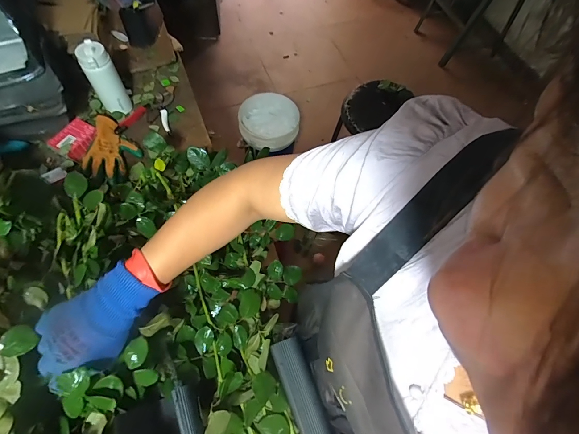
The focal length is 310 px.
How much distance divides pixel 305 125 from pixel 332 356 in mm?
1808

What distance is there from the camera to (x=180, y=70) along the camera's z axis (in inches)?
39.57

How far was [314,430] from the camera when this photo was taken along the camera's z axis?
45.3 cm

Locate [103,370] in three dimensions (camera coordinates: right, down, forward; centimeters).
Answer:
(-25.3, 20.8, 42.6)

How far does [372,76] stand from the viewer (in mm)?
2474

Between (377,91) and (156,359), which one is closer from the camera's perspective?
(156,359)

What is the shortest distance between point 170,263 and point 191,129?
611 millimetres

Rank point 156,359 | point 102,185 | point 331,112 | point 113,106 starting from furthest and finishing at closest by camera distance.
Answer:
point 331,112 → point 113,106 → point 102,185 → point 156,359

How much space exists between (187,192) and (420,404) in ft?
2.141

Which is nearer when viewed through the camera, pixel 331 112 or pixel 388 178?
pixel 388 178

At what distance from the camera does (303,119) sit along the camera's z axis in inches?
77.46

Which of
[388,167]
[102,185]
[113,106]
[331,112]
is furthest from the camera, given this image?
[331,112]

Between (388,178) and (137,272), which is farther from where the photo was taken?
(137,272)

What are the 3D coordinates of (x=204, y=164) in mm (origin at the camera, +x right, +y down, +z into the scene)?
(-182, -113, 670)

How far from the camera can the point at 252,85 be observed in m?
2.187

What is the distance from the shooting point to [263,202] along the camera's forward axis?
39.4 cm

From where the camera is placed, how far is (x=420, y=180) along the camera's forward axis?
23.5cm

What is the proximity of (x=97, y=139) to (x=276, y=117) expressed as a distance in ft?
3.066

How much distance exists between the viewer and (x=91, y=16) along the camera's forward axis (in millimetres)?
895

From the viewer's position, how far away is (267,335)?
54.6 cm

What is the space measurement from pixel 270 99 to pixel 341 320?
148.4 centimetres

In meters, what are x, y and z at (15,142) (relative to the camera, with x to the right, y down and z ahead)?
(-0.723, -0.196, 0.828)

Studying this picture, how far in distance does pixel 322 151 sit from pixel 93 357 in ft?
1.204
